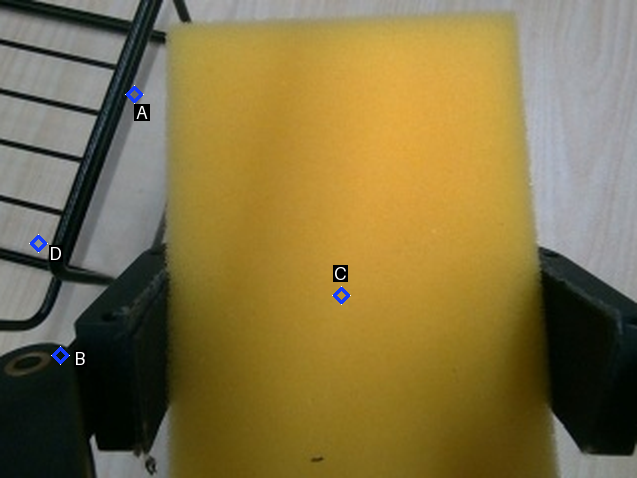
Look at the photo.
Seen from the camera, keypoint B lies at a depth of 6.4 cm.
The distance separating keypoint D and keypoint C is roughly 14.8 cm.
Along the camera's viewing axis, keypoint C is 7.4 cm out.
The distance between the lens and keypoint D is 16.7 cm.
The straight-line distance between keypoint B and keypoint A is 14.7 cm.
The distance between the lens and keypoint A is 18.1 cm.
